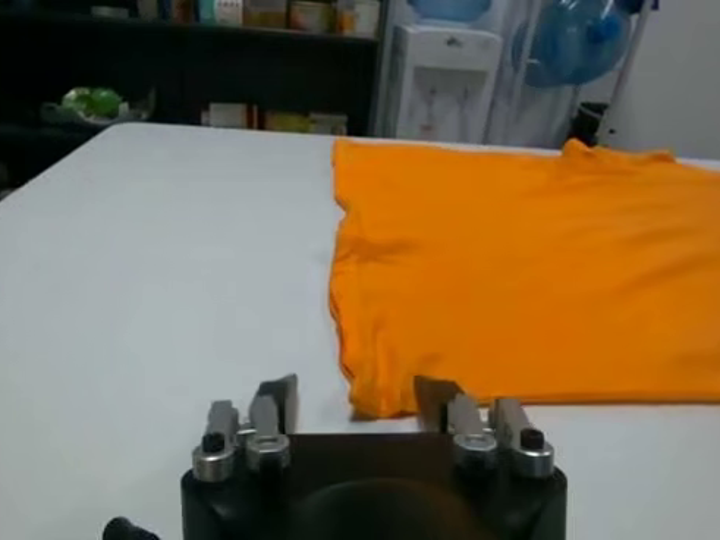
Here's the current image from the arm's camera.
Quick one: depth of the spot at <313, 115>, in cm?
Approx. 183.7 centimetres.
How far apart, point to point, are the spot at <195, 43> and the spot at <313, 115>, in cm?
Approx. 50.5 centimetres.
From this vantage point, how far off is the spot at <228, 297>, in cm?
Approx. 30.1 centimetres.
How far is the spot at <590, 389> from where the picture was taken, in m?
Approx. 0.256 metres.
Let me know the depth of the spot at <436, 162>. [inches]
Approx. 22.4 inches.
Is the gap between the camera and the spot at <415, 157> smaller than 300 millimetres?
No.
